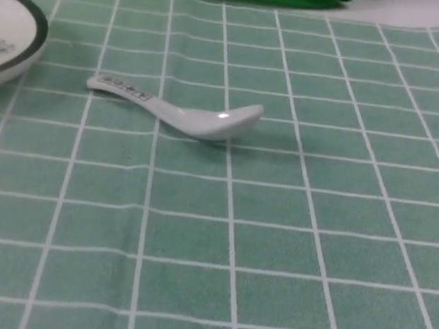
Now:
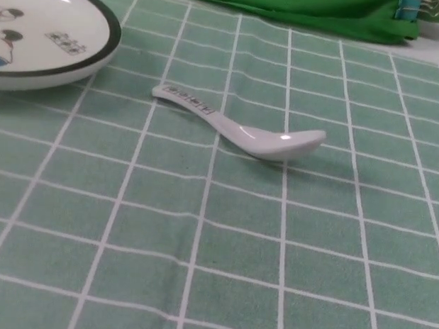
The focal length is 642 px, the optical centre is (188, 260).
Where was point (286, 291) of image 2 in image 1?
[237, 271]
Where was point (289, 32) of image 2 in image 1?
[222, 7]
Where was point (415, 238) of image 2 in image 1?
[363, 202]
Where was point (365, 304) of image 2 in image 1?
[317, 274]
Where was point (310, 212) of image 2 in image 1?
[257, 188]
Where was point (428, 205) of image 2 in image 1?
[373, 168]
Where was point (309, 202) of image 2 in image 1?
[254, 178]
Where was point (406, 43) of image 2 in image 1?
[342, 5]
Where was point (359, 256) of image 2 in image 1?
[309, 226]
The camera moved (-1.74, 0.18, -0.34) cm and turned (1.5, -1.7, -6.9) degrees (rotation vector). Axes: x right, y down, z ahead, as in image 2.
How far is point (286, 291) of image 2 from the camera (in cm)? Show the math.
Same point in image 1: (237, 271)
Lens distortion: small
Corrected for the turn = (237, 271) rotated by (-1.5, 1.7, 6.9) degrees = (254, 295)
Parallax in x = 254 - 286 = -32 px
Pixels from centre = 254 - 188 = 66 px
Depth = (focal length * move right - pixels from centre * move ahead) / parallax = (642 * (-1.74) - 66 * (-0.34)) / (-32) = (-1117.08 - (-22.44)) / (-32) = -1094.64 / (-32) = 34.2 cm
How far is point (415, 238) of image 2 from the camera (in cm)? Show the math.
Same point in image 1: (363, 202)
Lens distortion: small
Corrected for the turn = (363, 202) rotated by (-1.5, 1.7, 6.9) degrees = (388, 241)
Parallax in x = 388 - 415 = -27 px
Pixels from centre = 388 - 188 = 200 px
Depth = (focal length * move right - pixels from centre * move ahead) / parallax = (642 * (-1.74) - 200 * (-0.34)) / (-27) = (-1117.08 - (-68)) / (-27) = -1049.08 / (-27) = 38.9 cm
